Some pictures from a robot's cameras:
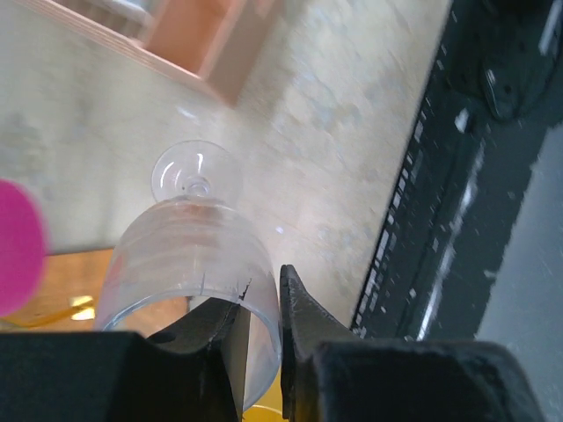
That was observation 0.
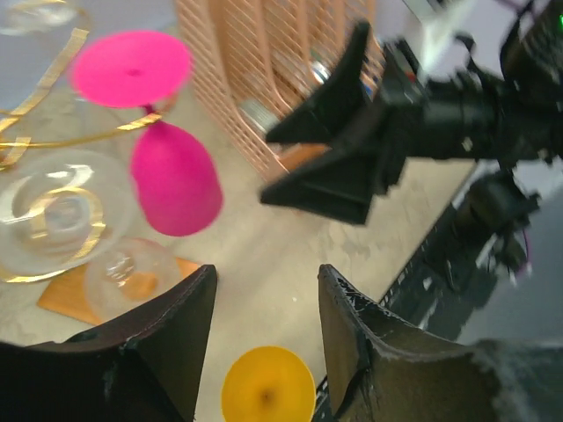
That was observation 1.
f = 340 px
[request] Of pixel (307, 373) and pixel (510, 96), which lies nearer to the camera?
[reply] Pixel (510, 96), it seems.
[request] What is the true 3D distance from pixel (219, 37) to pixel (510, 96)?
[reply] ~510 millimeters
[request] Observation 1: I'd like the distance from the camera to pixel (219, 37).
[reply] 589 millimeters.
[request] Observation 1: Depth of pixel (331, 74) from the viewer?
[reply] It's about 267 millimeters away.
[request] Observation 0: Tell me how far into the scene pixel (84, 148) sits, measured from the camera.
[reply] Maybe 385 millimeters.
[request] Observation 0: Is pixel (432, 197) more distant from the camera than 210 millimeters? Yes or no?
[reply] yes
